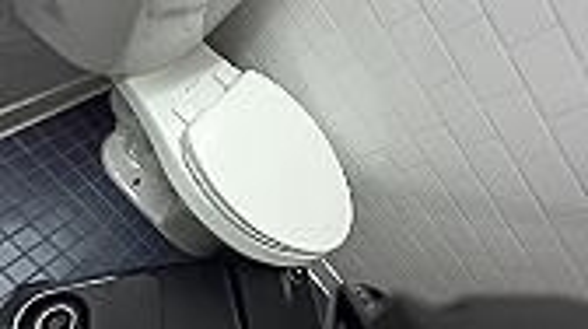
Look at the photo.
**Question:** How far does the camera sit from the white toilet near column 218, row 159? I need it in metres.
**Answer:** 0.584 m.

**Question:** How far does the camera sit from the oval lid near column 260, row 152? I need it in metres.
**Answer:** 0.656 m.

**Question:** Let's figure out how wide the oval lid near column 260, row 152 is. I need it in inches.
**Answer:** 16.3 in.

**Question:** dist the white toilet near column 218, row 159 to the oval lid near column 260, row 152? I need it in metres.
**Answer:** 0.103 m.

